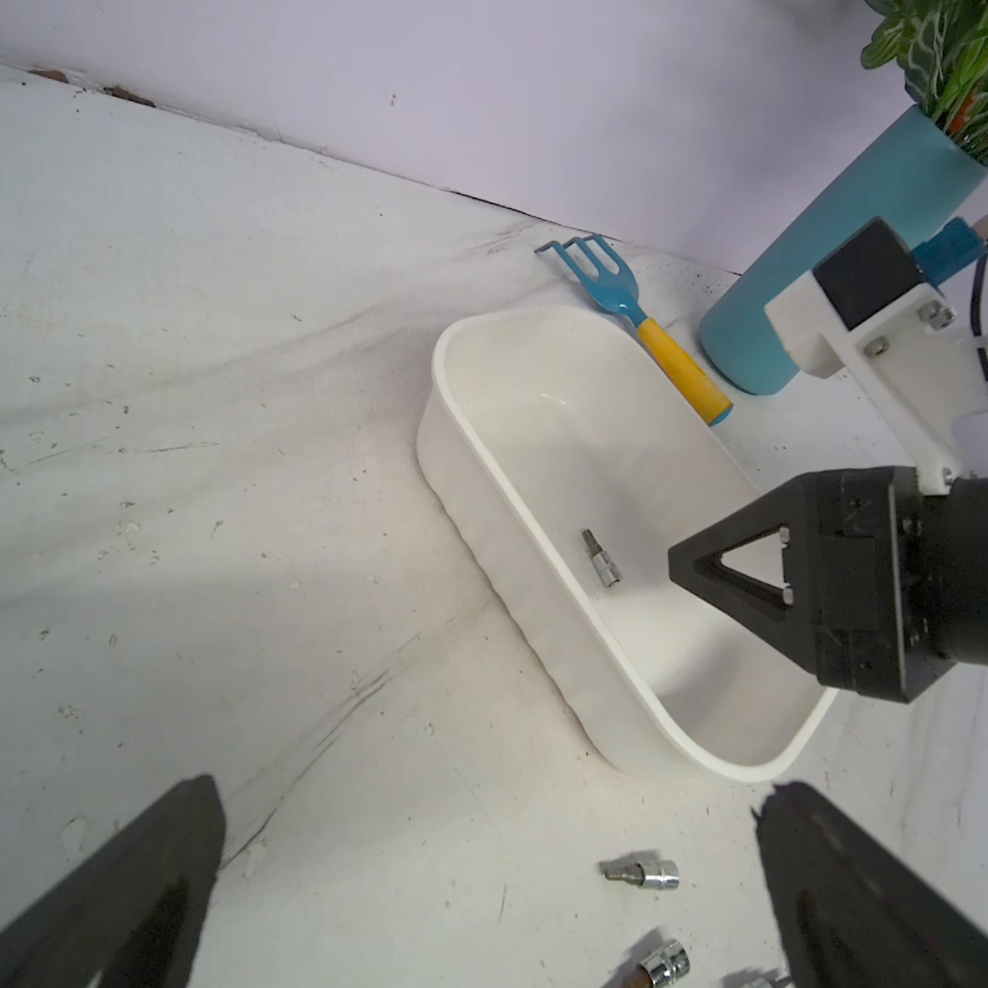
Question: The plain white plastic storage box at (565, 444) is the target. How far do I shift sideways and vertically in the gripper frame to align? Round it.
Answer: Right: 4 cm, then down: 5 cm

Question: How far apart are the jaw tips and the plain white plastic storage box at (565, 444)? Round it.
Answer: Approximately 30 cm

